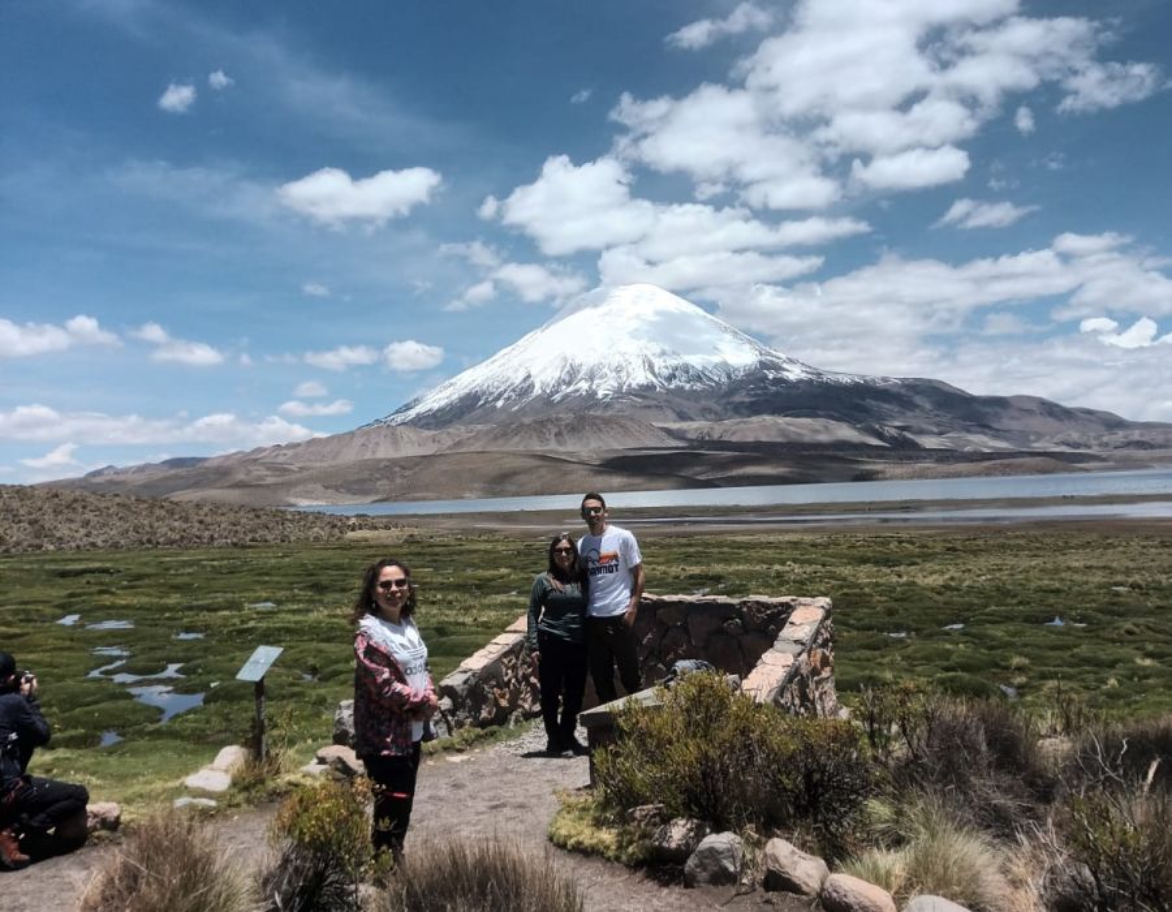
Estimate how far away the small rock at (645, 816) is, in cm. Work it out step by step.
Opposite edges: (626, 815), (665, 815)
True span ~ 33.5 cm
Span in pixels = 665 - 626 = 39 px
Focal length ~ 820 px
Distance from the camera = focal length * true span / span in pixels = 820 * 33.5 / 39 = 704.4 cm
